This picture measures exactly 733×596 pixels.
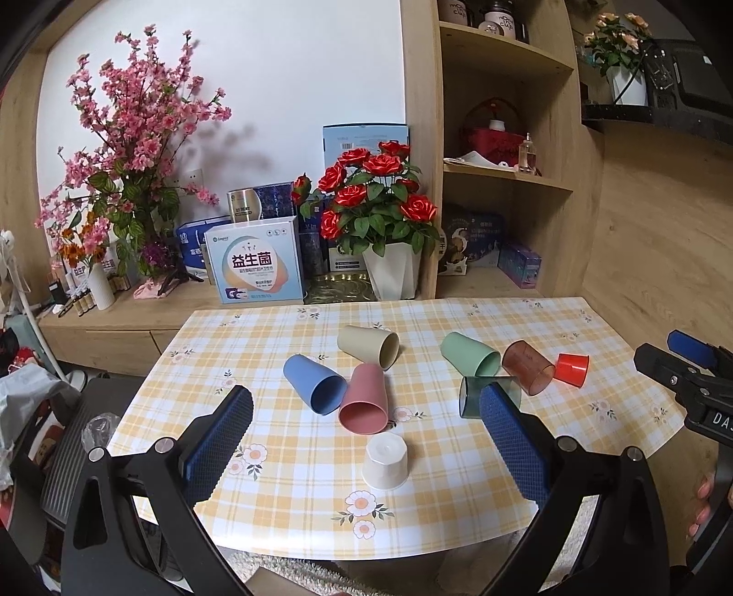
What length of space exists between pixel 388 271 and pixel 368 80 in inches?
26.23

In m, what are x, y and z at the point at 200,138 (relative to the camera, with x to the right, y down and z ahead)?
(-0.619, -0.625, 0.794)

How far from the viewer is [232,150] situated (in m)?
0.834

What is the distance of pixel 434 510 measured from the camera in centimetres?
28.0

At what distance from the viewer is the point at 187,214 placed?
93.7cm

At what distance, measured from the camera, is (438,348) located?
56.8cm

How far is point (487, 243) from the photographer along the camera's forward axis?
3.116 feet

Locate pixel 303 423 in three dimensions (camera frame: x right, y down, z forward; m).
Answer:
(-0.097, 0.188, 0.413)

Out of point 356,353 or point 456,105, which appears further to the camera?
point 456,105

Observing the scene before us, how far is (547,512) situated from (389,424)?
39.2cm

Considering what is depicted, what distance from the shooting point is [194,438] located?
70mm

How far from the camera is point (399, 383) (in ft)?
1.599

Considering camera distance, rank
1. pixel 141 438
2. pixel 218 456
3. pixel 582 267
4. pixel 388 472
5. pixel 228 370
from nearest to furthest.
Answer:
pixel 218 456 < pixel 388 472 < pixel 141 438 < pixel 228 370 < pixel 582 267

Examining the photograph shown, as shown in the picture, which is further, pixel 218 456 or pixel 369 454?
pixel 369 454

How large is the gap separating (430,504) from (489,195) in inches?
39.21

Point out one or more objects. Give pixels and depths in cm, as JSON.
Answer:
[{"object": "blue cup", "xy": [314, 385], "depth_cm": 39.7}, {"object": "white cup", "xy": [385, 462], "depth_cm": 28.8}, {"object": "pink cup", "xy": [364, 399], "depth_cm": 37.0}, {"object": "brown cup", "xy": [527, 374], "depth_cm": 42.2}, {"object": "red cup", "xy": [571, 369], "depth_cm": 41.9}, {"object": "table", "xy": [458, 504], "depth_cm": 28.2}]

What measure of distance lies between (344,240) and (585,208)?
2.307 ft

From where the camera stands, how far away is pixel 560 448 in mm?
63
